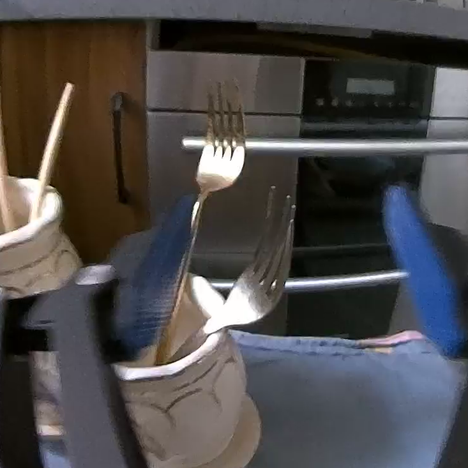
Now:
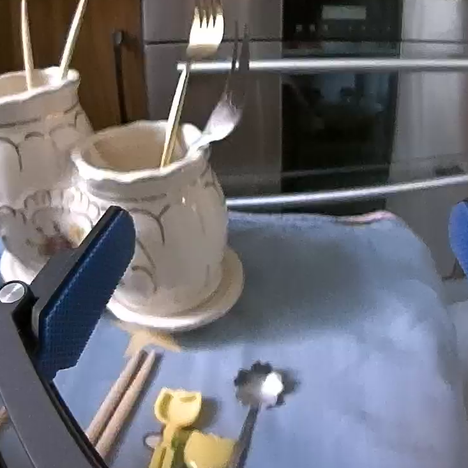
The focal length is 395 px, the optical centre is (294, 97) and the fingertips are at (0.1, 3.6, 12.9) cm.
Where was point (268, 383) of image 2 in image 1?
out of view
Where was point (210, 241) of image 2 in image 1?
[226, 416]
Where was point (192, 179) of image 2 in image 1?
[209, 365]
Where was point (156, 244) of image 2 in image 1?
[165, 432]
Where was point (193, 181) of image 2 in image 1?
[210, 365]
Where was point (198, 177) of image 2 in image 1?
[215, 359]
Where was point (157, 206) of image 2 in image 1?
[166, 400]
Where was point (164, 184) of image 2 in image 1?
[175, 380]
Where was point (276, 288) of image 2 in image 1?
[295, 432]
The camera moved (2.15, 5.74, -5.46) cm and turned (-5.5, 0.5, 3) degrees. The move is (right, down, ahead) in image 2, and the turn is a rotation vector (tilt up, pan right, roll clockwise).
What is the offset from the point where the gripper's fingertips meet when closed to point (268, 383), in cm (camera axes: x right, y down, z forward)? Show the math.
Same point in image 1: out of view, so can't triangulate
Depth ~ 17.5 cm
Right of the camera ~ -1.4 cm
Down from the camera ~ 15.7 cm
From the fingertips = (right, down, depth) - fingertips = (-1.4, 15.7, 17.5) - (0.1, 3.6, 12.9) = (-1.5, 12.1, 4.6) cm
Between the fingers? no
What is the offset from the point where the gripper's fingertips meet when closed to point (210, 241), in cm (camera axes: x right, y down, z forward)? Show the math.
Same point in image 1: (226, 416)
Lens distortion: too large to triangulate
Depth ~ 20.4 cm
Right of the camera ~ -4.6 cm
Down from the camera ~ 7.9 cm
From the fingertips = (right, down, depth) - fingertips = (-4.6, 7.9, 20.4) - (0.1, 3.6, 12.9) = (-4.7, 4.3, 7.5) cm
Between the fingers? no
